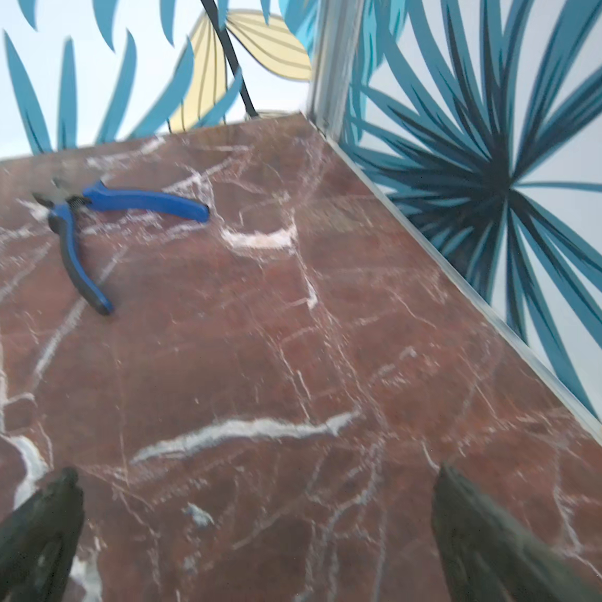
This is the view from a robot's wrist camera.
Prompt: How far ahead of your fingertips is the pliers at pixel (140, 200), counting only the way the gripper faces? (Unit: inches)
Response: Estimated 9.5 in.

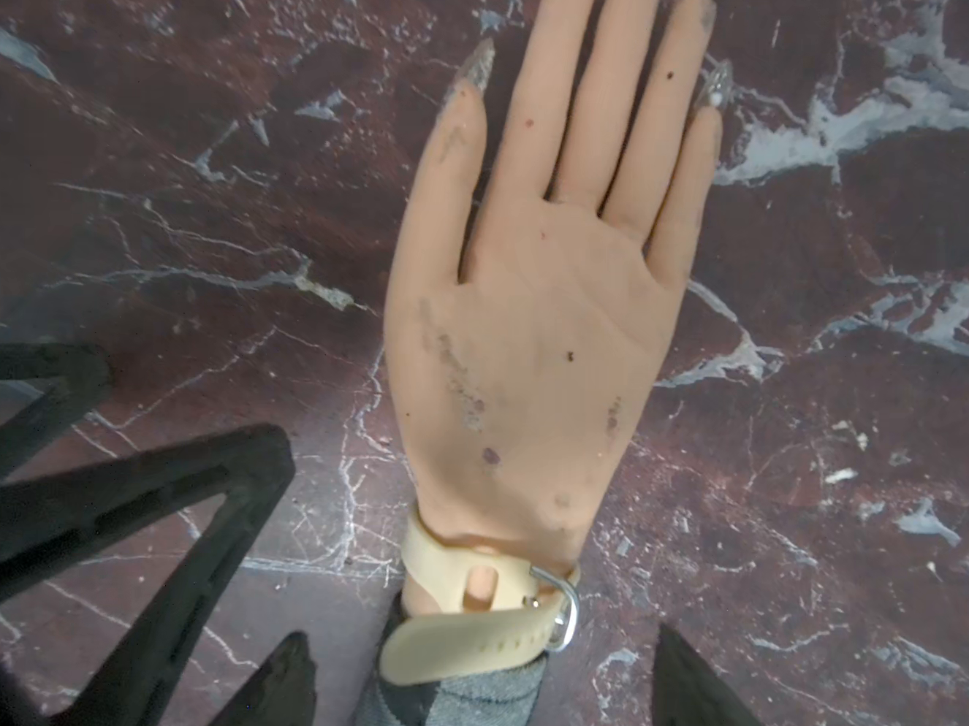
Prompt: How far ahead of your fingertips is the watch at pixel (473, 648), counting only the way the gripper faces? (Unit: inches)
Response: Estimated 0.9 in.

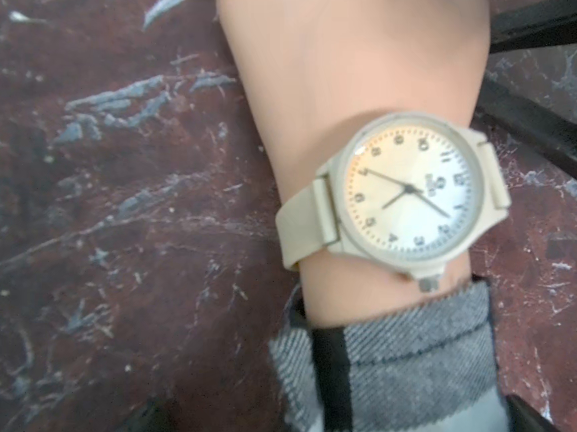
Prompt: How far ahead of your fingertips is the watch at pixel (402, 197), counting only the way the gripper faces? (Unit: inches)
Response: Estimated 0.3 in.

